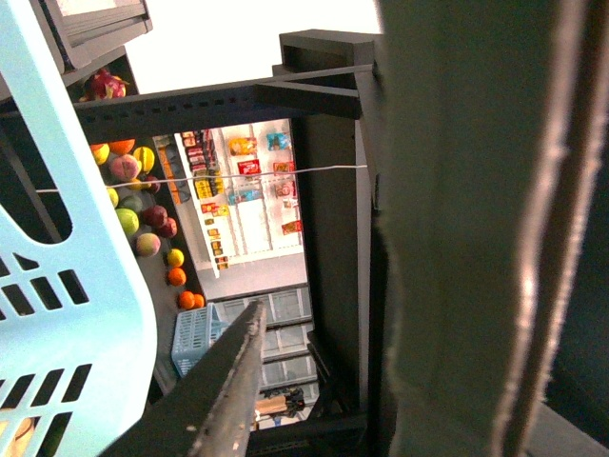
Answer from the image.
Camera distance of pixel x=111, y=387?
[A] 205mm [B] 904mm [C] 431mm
[A]
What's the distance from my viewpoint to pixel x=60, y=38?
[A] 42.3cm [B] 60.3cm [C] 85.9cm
[B]
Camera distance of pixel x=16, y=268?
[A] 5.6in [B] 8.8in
[B]
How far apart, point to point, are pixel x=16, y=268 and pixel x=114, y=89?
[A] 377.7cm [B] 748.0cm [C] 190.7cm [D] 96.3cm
[D]
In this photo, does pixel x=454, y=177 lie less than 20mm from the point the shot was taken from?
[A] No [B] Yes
[A]
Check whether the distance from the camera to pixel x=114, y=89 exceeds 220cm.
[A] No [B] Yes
[A]
